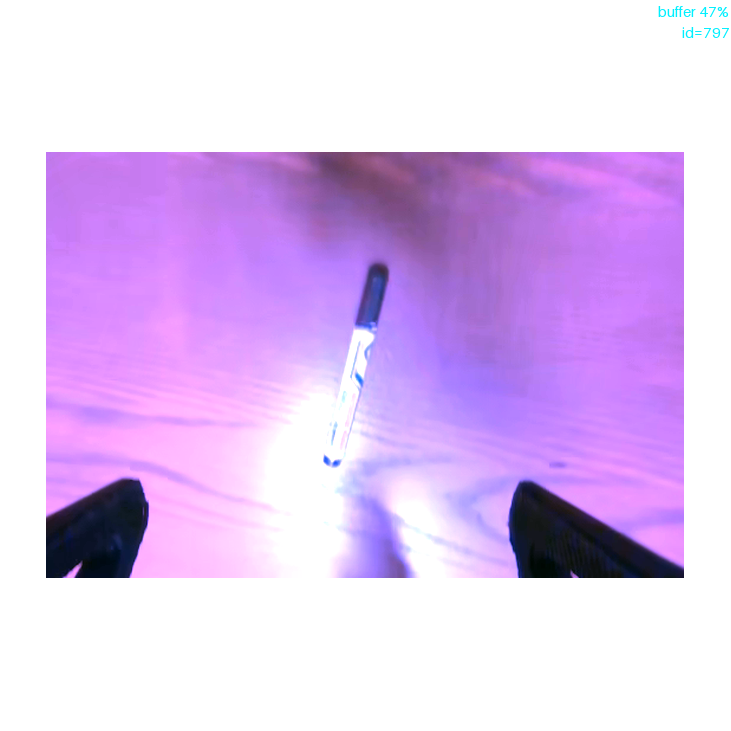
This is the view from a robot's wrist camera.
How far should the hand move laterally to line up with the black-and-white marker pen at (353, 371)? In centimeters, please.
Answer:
2 right
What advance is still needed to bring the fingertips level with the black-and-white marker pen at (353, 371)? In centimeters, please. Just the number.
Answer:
16
